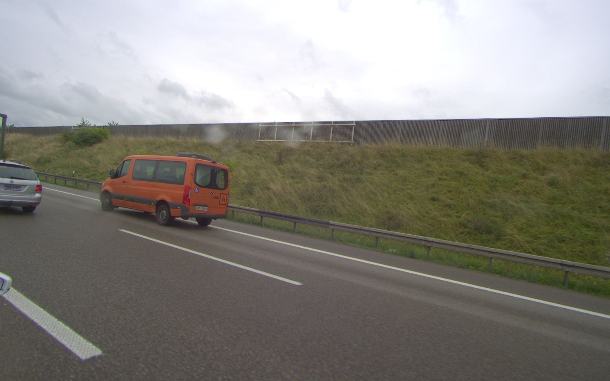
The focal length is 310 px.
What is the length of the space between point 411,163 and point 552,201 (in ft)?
26.4

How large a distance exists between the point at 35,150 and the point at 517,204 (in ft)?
208

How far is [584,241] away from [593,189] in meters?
4.10

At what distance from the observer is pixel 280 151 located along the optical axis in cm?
2779

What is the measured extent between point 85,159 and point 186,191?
36478 mm

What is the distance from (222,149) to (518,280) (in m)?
27.6

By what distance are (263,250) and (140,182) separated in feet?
19.6

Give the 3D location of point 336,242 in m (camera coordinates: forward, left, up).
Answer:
(12.95, -1.25, -1.71)

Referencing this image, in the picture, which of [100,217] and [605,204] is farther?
[605,204]

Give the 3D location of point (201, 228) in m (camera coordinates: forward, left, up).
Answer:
(11.38, 3.80, -1.02)

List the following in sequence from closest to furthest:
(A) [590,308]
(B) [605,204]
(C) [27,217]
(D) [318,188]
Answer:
1. (A) [590,308]
2. (C) [27,217]
3. (B) [605,204]
4. (D) [318,188]

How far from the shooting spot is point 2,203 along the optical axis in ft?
25.1

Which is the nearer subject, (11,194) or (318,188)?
(11,194)

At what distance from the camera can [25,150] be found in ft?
172

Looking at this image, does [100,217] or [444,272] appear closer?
[444,272]

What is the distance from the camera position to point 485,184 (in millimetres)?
17267

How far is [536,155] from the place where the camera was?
1873cm

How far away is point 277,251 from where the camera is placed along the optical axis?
8624 mm

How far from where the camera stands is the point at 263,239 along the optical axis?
10783mm

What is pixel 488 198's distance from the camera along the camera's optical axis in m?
16.4

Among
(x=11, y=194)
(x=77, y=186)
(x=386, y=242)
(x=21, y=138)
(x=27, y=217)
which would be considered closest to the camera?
(x=11, y=194)

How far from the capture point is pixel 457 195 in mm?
17215

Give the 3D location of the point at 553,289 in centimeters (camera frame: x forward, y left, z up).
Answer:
(860, -678, -239)
